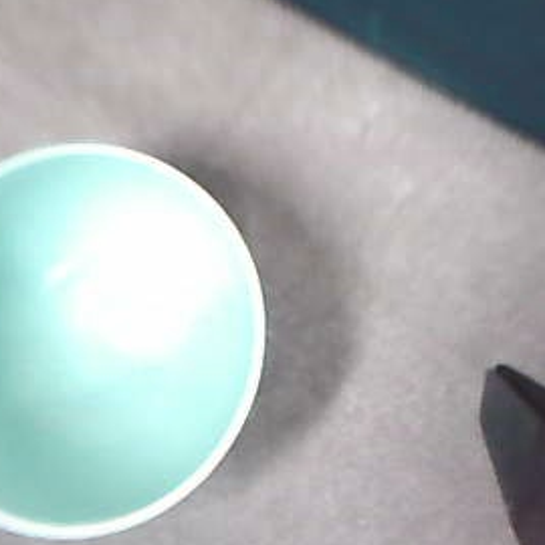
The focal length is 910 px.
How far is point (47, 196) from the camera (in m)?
0.313
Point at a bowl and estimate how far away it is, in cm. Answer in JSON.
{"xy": [75, 340], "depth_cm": 32.9}
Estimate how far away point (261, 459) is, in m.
0.308
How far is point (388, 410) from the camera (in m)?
0.303
